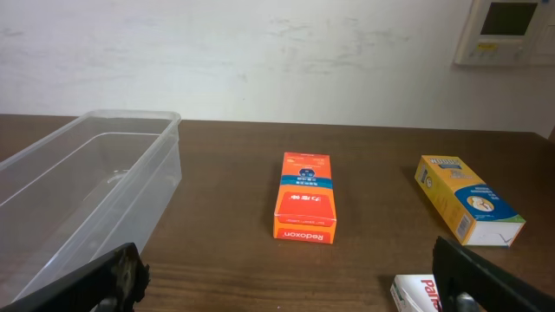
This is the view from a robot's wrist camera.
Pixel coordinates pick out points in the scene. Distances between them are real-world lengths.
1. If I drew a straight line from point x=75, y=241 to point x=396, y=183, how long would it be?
40.7 centimeters.
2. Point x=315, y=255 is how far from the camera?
31.1 centimeters.
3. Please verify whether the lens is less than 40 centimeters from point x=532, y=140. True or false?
False.
